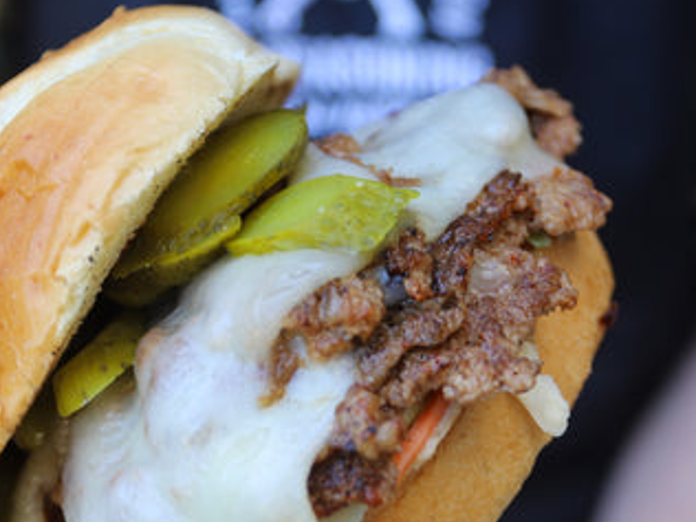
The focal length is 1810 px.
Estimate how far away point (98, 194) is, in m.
0.280
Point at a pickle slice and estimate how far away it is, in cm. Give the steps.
Location: (219, 186)
Edge pixels: (113, 276), (302, 113)
Apparent size = sqrt((302 - 113)^2 + (276 - 113)^2) = 250 px
True size ≈ 4.1 cm
Distance from the camera = focal length * true size / apparent size = 1810 * 4.1 / 250 = 29.7 cm
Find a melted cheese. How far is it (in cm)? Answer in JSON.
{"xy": [205, 388], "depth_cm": 29.3}
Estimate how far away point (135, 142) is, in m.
0.282
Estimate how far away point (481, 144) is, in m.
0.314
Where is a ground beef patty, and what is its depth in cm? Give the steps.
Location: (441, 307)
Edge pixels: (309, 487), (578, 126)
Apparent size = sqrt((578 - 309)^2 + (487 - 126)^2) = 450 px
True size ≈ 7.3 cm
Distance from the camera = focal length * true size / apparent size = 1810 * 7.3 / 450 = 29.4 cm
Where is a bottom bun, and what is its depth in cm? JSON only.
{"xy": [430, 496], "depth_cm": 30.1}
